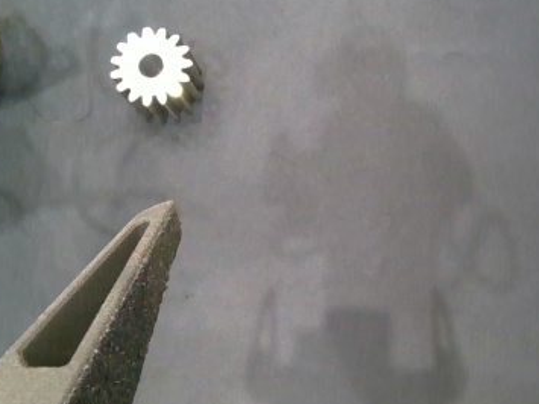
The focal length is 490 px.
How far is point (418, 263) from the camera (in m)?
0.312
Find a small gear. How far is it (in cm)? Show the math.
Location: (157, 73)
Opposite edges: (131, 103), (184, 44)
Apparent size = sqrt((184 - 131)^2 + (103 - 44)^2) = 79 px
Real size: about 4.8 cm
Distance from the camera = focal length * real size / apparent size = 490 * 4.8 / 79 = 29.8 cm
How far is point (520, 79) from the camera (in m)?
0.325
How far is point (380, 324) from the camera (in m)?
0.308
